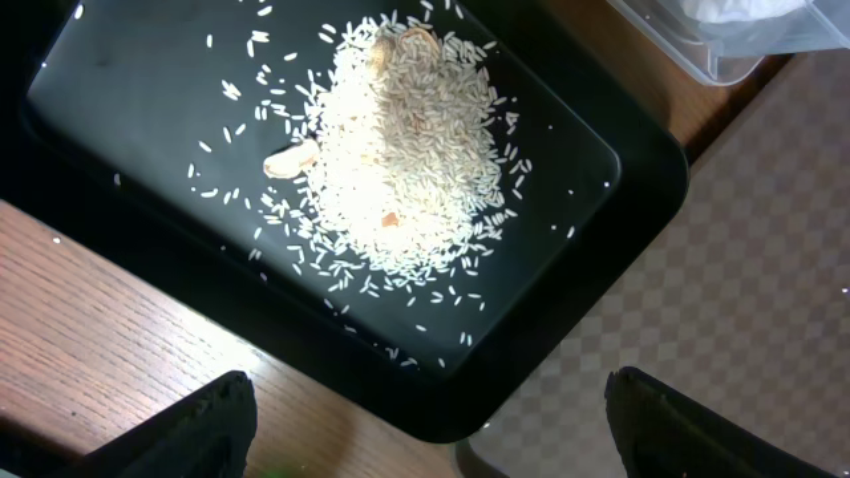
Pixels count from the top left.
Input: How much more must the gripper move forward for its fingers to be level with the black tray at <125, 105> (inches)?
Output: 5.1
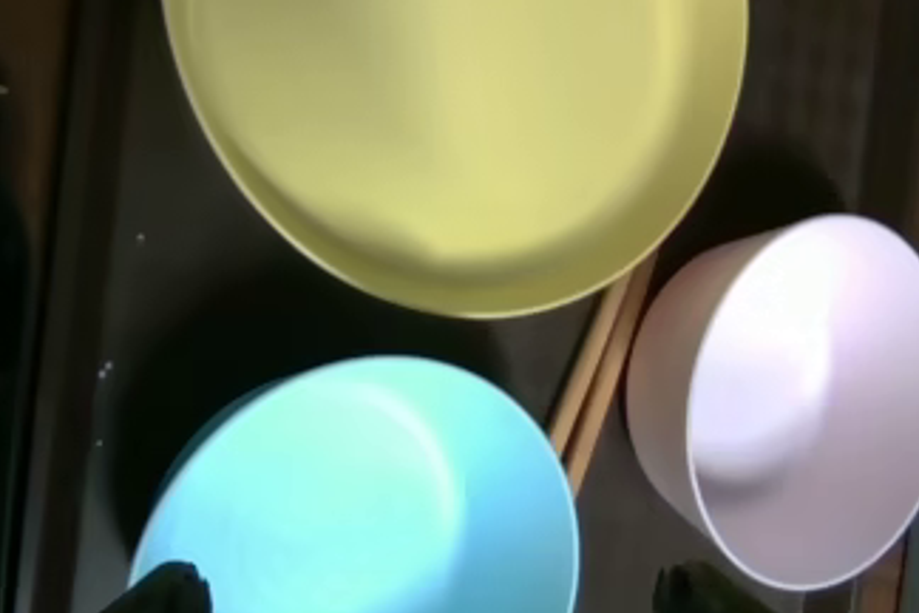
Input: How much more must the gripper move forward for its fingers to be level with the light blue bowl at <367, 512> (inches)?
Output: 5.5
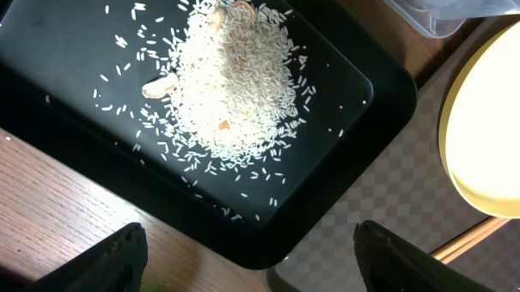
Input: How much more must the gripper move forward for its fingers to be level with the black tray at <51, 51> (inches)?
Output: 5.1
